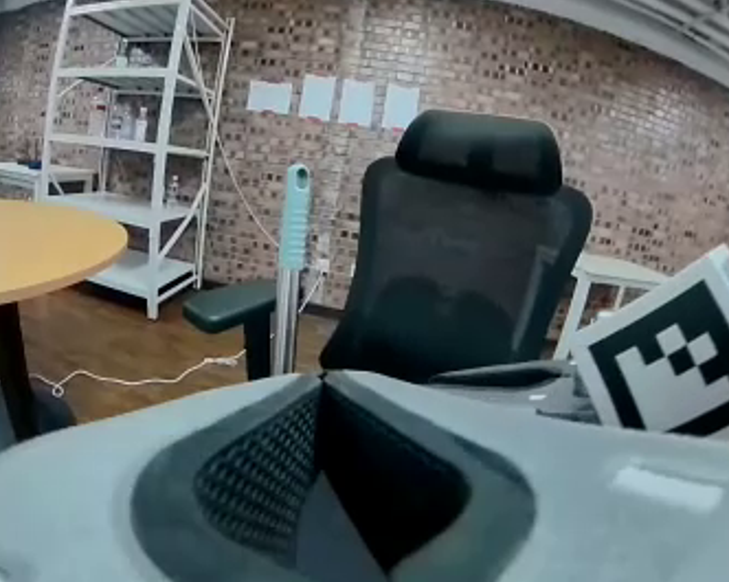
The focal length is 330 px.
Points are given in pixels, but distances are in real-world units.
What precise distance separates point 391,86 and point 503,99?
791 millimetres

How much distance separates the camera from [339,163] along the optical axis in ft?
6.963

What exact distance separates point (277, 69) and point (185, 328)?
1838mm

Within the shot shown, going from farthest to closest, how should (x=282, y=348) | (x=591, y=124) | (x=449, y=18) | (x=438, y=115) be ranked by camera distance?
(x=591, y=124)
(x=449, y=18)
(x=438, y=115)
(x=282, y=348)

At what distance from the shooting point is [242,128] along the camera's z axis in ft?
6.651

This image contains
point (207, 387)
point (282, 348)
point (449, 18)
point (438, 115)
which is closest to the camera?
point (282, 348)

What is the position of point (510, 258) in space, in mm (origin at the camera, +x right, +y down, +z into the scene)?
(315, -63, 698)

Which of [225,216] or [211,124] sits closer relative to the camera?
[211,124]

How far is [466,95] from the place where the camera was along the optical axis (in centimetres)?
196.3

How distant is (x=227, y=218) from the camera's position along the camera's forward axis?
88.19 inches

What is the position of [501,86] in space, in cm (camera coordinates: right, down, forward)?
(98.9, -135.2, 194.3)

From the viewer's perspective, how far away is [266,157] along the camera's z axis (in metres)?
2.101

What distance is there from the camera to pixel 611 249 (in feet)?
7.759

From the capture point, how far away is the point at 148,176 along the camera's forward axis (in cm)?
213.2

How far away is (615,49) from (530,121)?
2.509 metres

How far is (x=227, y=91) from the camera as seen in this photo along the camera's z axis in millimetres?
1931

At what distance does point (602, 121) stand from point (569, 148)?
0.382m

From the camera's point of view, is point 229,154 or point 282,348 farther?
point 229,154

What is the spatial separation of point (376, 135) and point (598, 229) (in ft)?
6.072

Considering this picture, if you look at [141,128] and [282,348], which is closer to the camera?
[282,348]

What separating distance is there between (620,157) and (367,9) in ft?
7.228

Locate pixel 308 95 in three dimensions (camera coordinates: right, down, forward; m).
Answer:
(-0.362, -1.317, 1.962)

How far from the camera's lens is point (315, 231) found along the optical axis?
2279 millimetres
